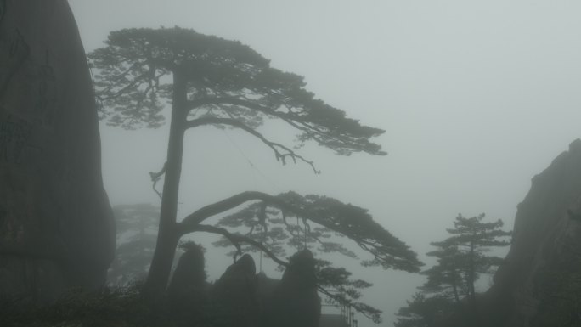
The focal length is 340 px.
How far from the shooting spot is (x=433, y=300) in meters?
22.1

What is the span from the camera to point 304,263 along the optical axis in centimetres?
1374

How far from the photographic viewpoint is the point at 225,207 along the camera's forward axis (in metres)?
13.6

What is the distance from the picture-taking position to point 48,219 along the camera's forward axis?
10312 millimetres

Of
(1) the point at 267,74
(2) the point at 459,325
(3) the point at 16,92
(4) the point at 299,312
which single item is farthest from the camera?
(2) the point at 459,325

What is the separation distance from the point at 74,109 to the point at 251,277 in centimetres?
943

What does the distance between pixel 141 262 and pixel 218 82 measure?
2898 cm

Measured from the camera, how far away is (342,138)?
12609 mm

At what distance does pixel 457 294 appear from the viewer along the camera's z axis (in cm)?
2170

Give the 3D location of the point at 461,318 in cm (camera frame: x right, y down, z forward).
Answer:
(1023, 929, 2050)

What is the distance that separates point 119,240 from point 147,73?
122ft

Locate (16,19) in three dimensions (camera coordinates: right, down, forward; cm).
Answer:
(-730, -385, 914)

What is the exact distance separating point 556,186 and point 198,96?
68.1ft

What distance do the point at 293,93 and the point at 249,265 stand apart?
8398 mm

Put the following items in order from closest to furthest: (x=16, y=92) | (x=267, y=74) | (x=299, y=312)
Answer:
(x=16, y=92)
(x=267, y=74)
(x=299, y=312)

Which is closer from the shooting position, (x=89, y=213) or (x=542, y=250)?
(x=89, y=213)

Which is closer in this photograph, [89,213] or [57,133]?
[57,133]

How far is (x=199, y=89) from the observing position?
15000mm

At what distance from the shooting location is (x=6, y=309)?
22.2 ft

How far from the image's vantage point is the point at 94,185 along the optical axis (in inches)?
534

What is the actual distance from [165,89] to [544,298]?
17652 mm

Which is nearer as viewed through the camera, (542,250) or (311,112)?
(311,112)

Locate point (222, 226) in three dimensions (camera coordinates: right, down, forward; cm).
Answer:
(-318, 293, 1597)
